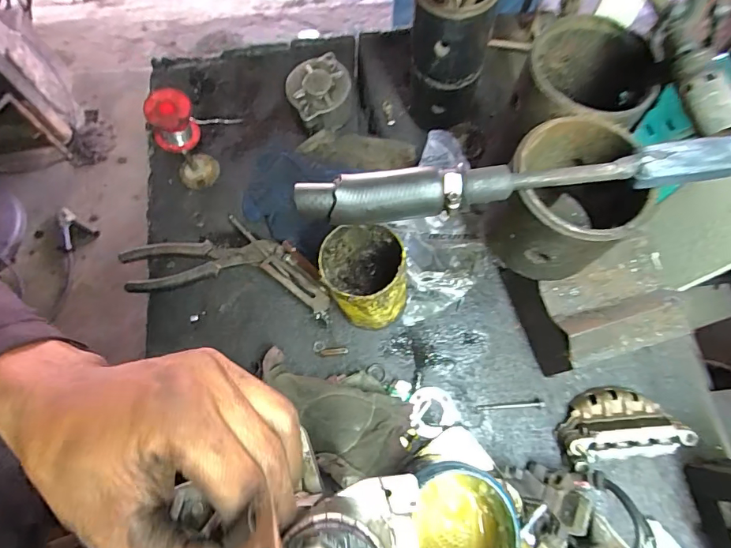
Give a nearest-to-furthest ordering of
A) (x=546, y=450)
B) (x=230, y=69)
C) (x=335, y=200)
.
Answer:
1. (x=335, y=200)
2. (x=546, y=450)
3. (x=230, y=69)

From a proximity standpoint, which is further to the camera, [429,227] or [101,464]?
[429,227]

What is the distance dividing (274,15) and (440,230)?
2.23 m

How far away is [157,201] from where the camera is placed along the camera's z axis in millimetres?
554

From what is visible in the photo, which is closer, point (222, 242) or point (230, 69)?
point (222, 242)

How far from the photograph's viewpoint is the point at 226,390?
0.20 metres

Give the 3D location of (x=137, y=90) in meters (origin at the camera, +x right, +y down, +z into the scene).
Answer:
(-0.829, -0.668, 1.628)

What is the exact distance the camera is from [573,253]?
28.7 centimetres

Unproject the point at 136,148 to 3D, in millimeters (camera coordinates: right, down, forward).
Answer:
(-789, -433, 1539)

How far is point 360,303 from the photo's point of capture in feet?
1.27

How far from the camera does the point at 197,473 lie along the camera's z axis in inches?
6.93

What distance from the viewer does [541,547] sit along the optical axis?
1.292 feet

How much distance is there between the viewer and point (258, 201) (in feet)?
1.76

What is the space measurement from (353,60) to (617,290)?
1.521 feet

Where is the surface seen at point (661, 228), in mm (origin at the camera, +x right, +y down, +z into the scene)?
(424, -65, 642)

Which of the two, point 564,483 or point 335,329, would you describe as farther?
point 335,329

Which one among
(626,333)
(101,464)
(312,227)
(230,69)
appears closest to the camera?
(101,464)

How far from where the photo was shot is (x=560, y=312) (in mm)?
406

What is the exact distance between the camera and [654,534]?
0.41 metres

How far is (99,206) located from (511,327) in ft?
4.86

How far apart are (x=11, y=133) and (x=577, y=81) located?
1845 mm

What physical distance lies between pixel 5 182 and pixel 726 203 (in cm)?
193.7

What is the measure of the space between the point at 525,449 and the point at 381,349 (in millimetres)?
170
